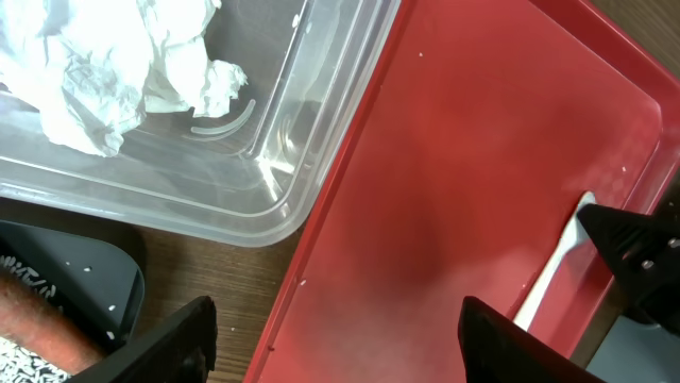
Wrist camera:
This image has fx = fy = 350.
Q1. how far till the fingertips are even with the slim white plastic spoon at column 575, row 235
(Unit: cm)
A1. About 18.8 cm

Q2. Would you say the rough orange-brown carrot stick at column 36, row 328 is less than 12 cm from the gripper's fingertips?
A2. Nope

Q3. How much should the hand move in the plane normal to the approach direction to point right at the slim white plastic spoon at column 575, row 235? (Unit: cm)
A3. Right by 21.1 cm, down by 9.8 cm

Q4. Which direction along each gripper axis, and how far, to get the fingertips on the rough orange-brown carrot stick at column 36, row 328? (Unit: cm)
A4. Left by 15.9 cm, down by 7.1 cm, forward by 5.9 cm

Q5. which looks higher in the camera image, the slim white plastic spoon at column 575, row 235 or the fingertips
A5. The slim white plastic spoon at column 575, row 235

